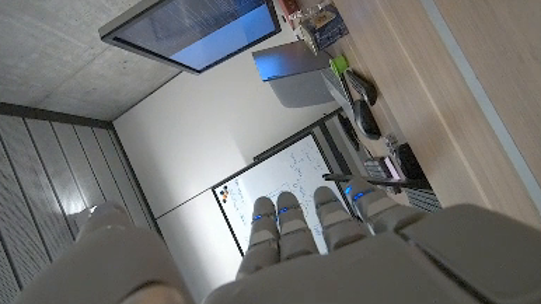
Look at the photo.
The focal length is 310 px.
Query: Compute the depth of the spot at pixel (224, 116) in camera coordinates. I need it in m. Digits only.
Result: 2.453
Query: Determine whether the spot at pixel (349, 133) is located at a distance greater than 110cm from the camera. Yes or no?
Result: Yes.
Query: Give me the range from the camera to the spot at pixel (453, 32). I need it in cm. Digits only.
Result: 29.6
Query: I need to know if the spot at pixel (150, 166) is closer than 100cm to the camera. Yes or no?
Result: No.
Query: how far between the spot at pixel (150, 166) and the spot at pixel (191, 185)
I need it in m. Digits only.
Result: 0.398
